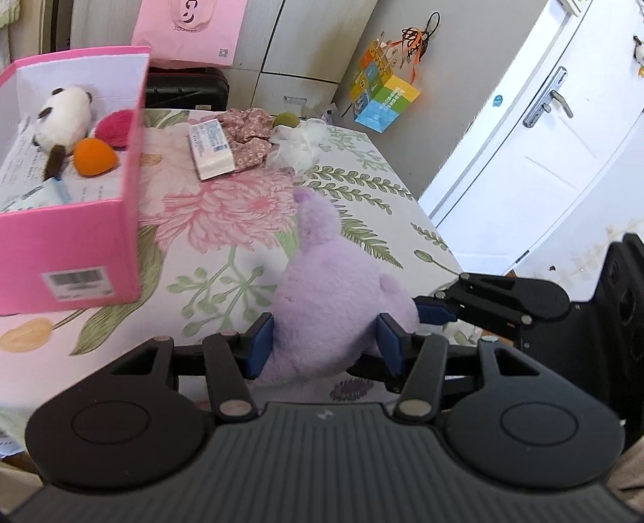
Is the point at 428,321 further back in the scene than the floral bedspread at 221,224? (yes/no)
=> no
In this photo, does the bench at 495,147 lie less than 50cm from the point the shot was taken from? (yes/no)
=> This photo doesn't show any bench.
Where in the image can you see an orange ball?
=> 94,157
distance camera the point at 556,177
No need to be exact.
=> Approximately 88cm.
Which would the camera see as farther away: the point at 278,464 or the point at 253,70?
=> The point at 253,70 is more distant.
